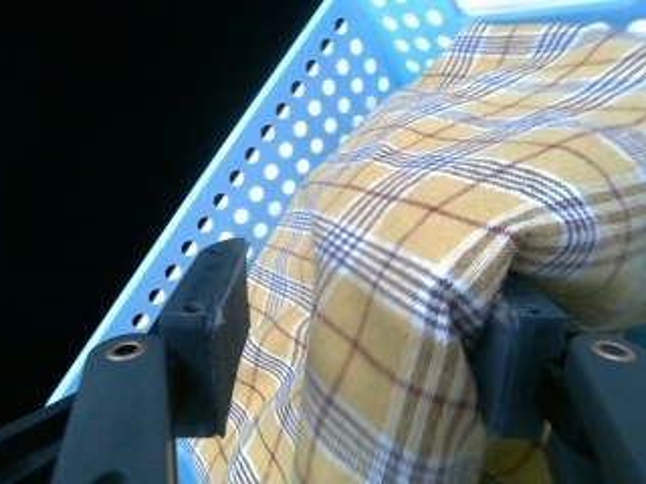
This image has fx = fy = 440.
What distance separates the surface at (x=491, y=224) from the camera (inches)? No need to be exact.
3 in
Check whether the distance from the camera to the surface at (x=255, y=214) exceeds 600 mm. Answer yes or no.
No
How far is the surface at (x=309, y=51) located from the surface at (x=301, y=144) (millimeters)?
52 mm
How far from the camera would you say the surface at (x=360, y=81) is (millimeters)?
268 mm
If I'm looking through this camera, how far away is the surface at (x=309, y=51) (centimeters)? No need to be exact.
25 cm
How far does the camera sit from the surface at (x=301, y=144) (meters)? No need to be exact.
0.26 m
